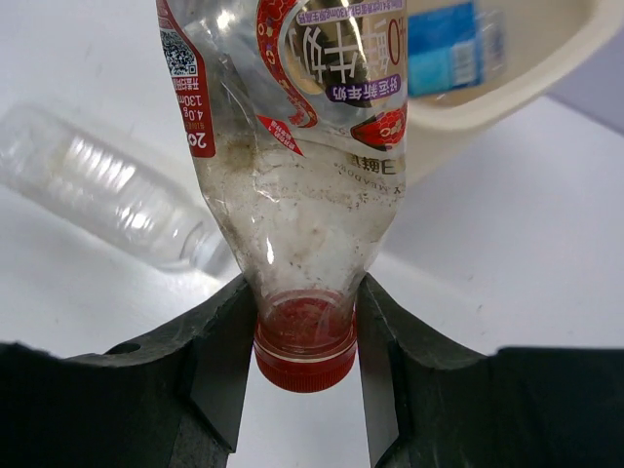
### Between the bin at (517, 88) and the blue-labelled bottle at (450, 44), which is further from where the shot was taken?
blue-labelled bottle

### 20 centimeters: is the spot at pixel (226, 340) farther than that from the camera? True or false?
False.

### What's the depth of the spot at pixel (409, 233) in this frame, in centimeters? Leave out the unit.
46.5

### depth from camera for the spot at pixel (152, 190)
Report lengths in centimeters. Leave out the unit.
43.0

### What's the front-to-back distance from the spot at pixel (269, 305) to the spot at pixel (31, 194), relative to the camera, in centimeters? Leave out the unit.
29.0

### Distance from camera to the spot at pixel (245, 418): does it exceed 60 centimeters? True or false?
False.

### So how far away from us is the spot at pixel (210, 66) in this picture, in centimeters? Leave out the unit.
9.5

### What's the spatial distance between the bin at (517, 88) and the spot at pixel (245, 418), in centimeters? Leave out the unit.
37.7

